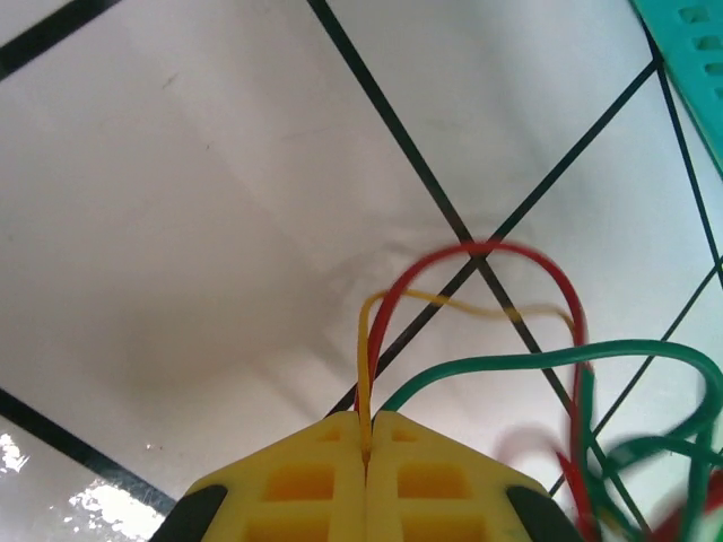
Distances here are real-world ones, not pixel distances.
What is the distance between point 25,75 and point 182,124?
0.085 feet

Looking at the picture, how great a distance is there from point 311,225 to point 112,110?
0.046 metres

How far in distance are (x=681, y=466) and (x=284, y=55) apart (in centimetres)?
25.1

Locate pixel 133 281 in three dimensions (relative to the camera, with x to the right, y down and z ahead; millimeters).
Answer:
(-45, 2, 90)

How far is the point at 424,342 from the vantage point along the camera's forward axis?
4.99 inches

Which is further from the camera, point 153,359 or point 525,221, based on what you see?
point 525,221

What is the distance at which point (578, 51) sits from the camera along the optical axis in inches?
5.32

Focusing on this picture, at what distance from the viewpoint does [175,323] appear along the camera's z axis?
0.311 feet

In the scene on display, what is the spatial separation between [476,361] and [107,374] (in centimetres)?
9.8

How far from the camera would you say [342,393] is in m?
0.117

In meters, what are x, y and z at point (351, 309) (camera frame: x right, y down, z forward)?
(-0.002, 0.009, 0.114)

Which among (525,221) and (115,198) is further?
(525,221)

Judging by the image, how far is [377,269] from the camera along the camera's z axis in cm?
11.6

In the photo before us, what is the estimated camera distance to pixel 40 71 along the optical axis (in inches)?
3.03

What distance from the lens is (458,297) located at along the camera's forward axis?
13.0 centimetres

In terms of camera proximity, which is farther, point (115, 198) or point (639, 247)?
point (639, 247)

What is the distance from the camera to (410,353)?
0.125 metres
